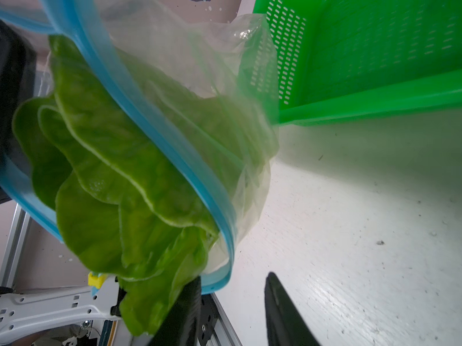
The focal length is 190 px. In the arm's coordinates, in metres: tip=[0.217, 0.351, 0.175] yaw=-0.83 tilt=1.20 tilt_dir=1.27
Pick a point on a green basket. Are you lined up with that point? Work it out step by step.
Green basket: pixel (372, 58)
Where the gripper would land if lowered vertically: (371, 280)
Error right in the picture ≈ 0.070 m
Error up in the picture ≈ 0.217 m
Picture right, in the arm's axes = (cos(yaw), sin(yaw)) = (cos(-0.83), sin(-0.83)) = (0.675, -0.738)
Picture up, in the arm's axes = (-sin(yaw), cos(yaw)) = (0.738, 0.675)
Move = error right × picture right + error up × picture up = 0.070 × (0.675, -0.738) + 0.217 × (0.738, 0.675) = (0.207, 0.095) m
Target = tip + move = (0.217, 0.351) + (0.207, 0.095) = (0.424, 0.446) m
Distance to move = √(0.207² + 0.095²) = 0.228 m
Lined up (within 0.02 m)? 0.228 ≥ 0.02, so no
